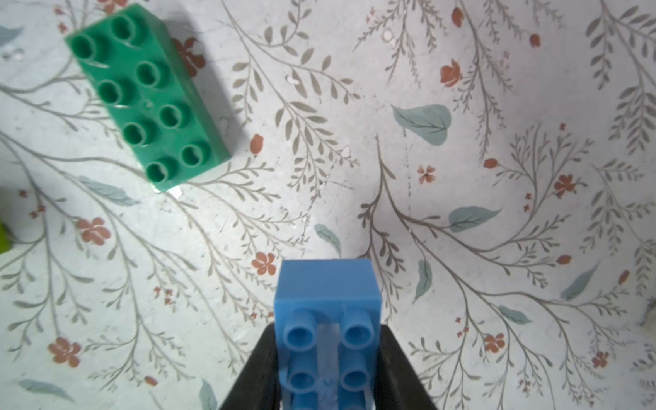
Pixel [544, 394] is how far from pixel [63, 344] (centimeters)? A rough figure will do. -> 32
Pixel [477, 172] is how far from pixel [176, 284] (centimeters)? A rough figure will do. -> 18
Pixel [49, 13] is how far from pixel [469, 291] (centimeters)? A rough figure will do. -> 26
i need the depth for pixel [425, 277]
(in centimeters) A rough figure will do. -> 16
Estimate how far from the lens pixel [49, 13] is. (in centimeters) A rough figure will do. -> 11
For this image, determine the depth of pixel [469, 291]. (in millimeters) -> 170
